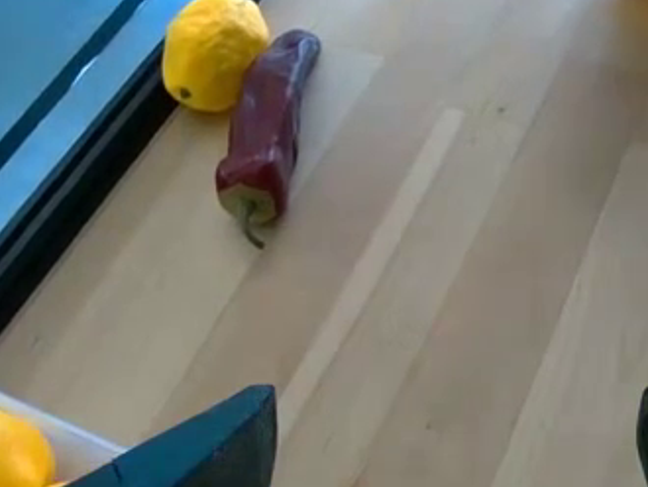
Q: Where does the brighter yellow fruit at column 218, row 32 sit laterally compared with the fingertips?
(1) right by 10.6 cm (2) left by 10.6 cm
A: 2
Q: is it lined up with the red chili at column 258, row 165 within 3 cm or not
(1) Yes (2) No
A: 2
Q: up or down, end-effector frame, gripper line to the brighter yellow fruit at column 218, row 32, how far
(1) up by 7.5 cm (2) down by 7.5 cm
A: 1
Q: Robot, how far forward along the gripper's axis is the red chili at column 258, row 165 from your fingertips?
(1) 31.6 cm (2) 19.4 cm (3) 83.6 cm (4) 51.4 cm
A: 2
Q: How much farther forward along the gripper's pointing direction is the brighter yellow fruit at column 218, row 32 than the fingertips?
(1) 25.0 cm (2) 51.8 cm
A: 1
